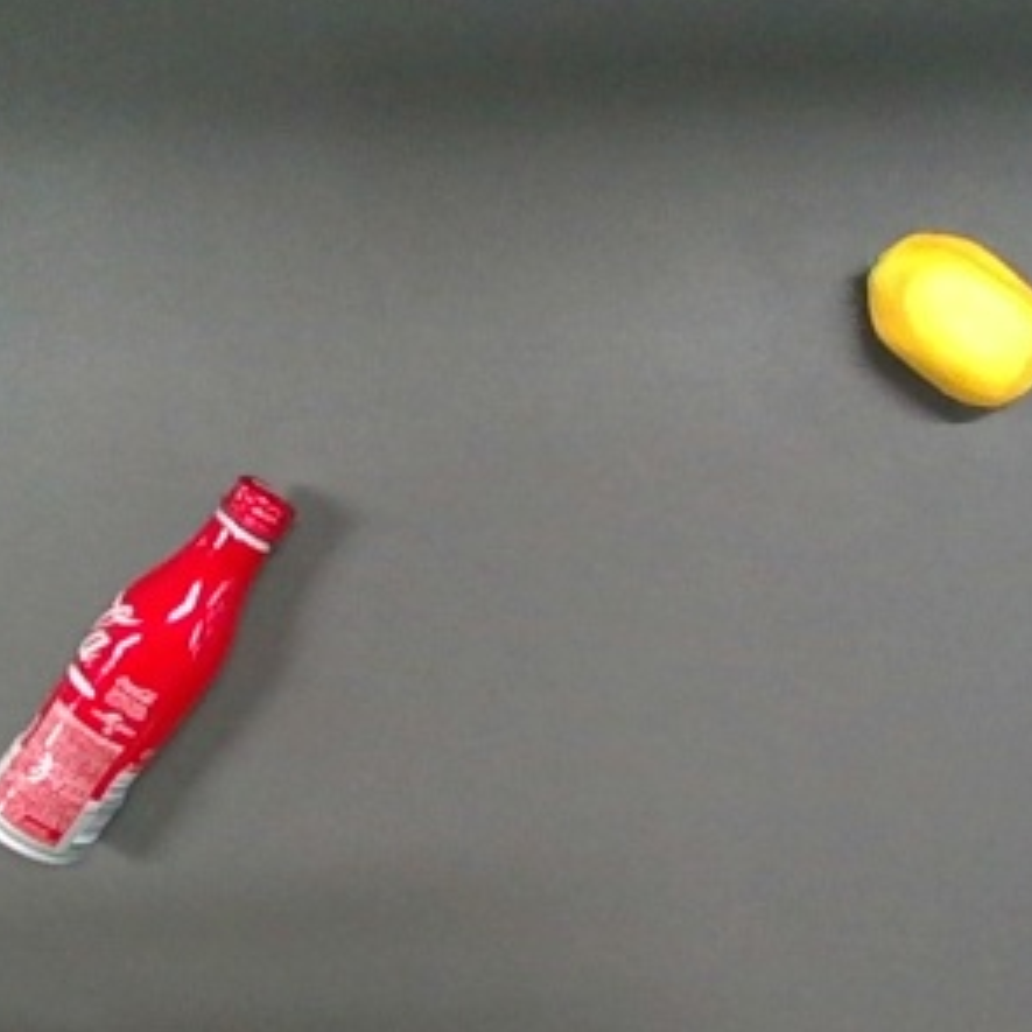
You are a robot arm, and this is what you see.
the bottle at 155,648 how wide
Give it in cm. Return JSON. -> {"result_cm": 5.2}
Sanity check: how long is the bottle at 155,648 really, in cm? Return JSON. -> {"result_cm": 18.8}
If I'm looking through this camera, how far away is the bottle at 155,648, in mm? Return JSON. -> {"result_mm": 559}
